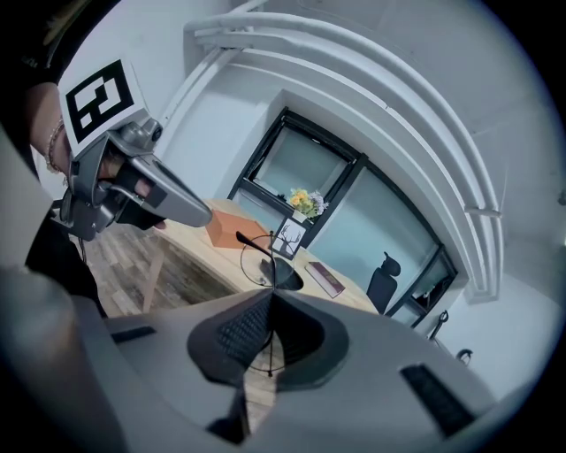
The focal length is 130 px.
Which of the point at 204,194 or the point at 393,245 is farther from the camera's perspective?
the point at 393,245

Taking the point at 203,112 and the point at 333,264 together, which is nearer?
the point at 203,112

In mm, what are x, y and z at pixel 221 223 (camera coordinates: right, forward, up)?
(-194, 439, 11)

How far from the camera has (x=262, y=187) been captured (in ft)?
4.77

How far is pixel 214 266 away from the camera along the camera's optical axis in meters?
0.36

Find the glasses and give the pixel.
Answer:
(253,241)

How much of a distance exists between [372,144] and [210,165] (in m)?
1.39

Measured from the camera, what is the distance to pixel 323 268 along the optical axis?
737 mm

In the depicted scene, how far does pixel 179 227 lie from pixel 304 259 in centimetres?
70.6

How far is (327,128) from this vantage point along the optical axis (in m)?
1.09

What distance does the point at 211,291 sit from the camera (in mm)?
1041

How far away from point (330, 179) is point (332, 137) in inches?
16.70

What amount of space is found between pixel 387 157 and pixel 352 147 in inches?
14.56

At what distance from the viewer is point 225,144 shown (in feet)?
3.20

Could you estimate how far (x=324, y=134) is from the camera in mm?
1127

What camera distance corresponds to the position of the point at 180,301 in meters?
0.79

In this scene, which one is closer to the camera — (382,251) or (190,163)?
(190,163)

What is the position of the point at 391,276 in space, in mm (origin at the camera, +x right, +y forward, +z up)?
(1135, 1054, -500)
